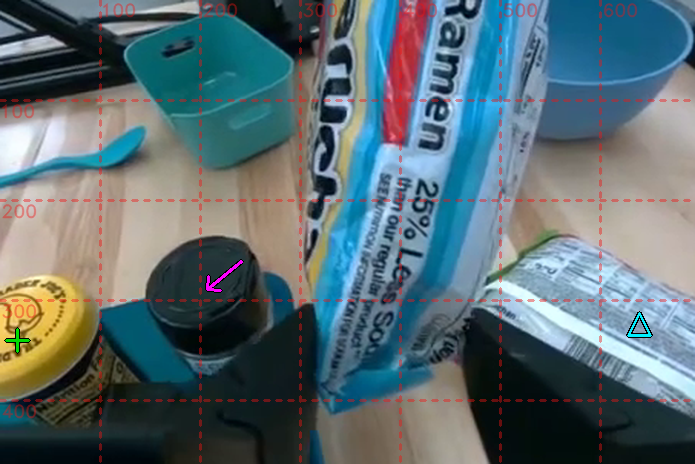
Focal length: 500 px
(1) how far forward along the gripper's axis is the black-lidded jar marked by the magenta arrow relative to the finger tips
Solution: 0.073 metres
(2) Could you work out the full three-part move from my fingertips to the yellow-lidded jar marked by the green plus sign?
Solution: 0.126 metres to the left; 0.038 metres down; 0.055 metres forward
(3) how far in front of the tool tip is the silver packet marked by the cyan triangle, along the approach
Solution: 0.103 metres
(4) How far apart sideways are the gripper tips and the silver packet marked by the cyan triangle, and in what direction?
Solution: 0.122 metres to the right
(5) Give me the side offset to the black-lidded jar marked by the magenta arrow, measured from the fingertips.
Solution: 0.063 metres to the left
